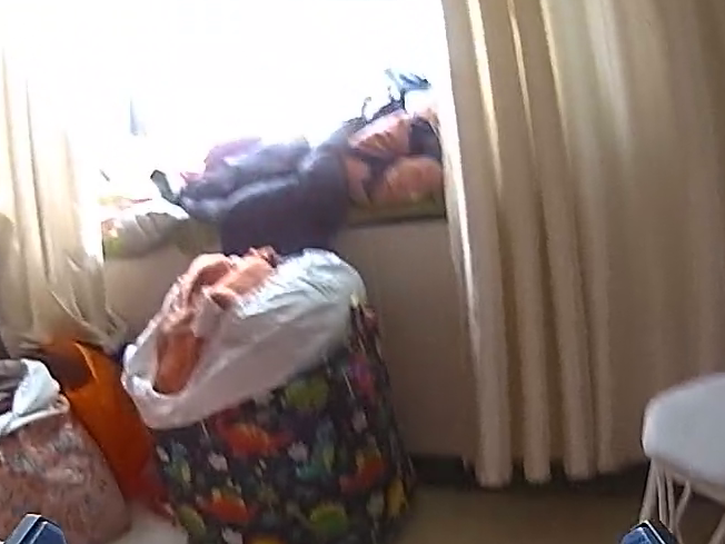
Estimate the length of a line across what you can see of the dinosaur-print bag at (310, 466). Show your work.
Physical size: about 51.5 cm
Edge pixels: (191, 542), (394, 414)
Apparent size = sqrt((394 - 191)^2 + (542 - 414)^2) = 240 px
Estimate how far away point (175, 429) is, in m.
1.296
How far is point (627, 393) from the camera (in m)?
1.290
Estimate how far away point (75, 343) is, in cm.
174.6
